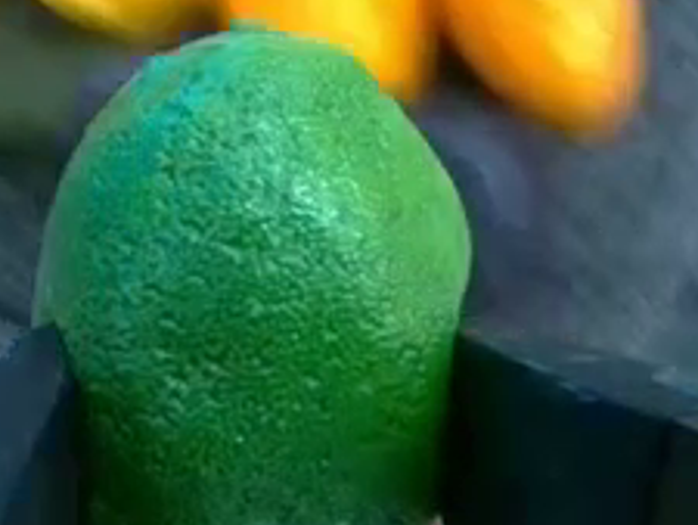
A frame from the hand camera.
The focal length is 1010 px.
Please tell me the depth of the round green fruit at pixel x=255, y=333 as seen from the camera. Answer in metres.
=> 0.092 metres
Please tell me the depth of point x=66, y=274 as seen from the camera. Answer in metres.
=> 0.097 metres
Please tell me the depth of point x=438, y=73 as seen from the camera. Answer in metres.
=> 0.310 metres
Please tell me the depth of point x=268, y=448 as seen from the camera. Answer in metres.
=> 0.093 metres
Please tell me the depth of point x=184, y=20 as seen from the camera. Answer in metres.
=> 0.275 metres
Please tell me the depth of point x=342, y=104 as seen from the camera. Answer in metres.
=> 0.102 metres
